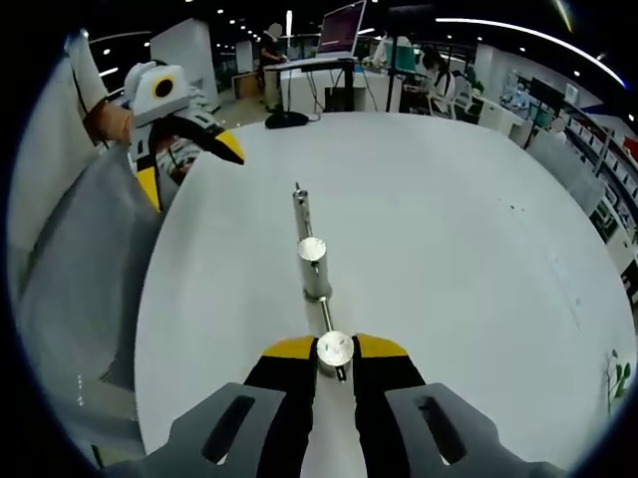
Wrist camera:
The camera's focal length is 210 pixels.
Q: Quick one: depth of the spot at pixel (469, 112)?
A: The camera's distance to the spot at pixel (469, 112) comes out to 2.402 meters.
Q: Need to know how much deeper the spot at pixel (196, 253) is than the spot at pixel (153, 186).
A: The camera's distance to the spot at pixel (196, 253) is greater than its distance to the spot at pixel (153, 186) by 0.063 meters.
Q: Range to the spot at pixel (350, 245)?
A: The camera's distance to the spot at pixel (350, 245) comes out to 0.224 meters.
Q: depth from camera for the spot at pixel (357, 238)
A: The depth of the spot at pixel (357, 238) is 0.230 meters.
Q: What's the camera's distance to the spot at pixel (232, 99)?
A: From the viewpoint of this photo, the spot at pixel (232, 99) is 3.902 meters away.
